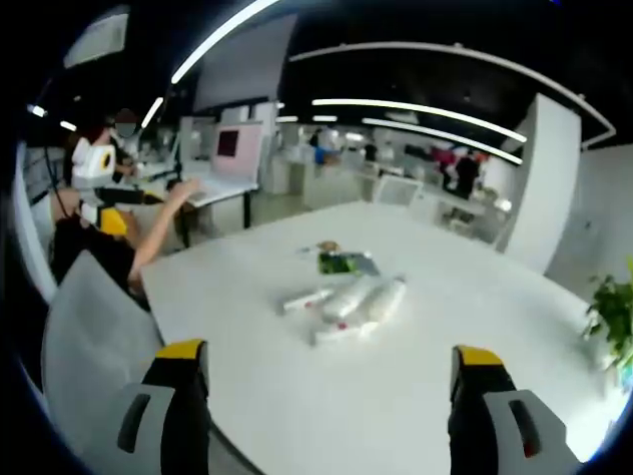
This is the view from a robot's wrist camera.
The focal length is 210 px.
Input: Depth of the spot at (308, 111) minus depth of the spot at (410, 383)? No need to be exact.
Output: The spot at (308, 111) is 3.9 meters farther back.
Input: depth from camera for the spot at (364, 228)
No need to be exact.
Output: Its depth is about 0.8 meters.
Input: I need the actual distance from the spot at (453, 155) to the spot at (364, 228), not the on-screen one. No need to be exact.
Output: It's about 4.2 meters.
Input: Checking: how far is the spot at (369, 173) from my camera right now? No need to be exact.
Output: Close to 2.8 meters.
Input: Please give distance of the spot at (410, 383) from the spot at (308, 111). No need to be exact.
Output: Estimated: 5.0 meters.
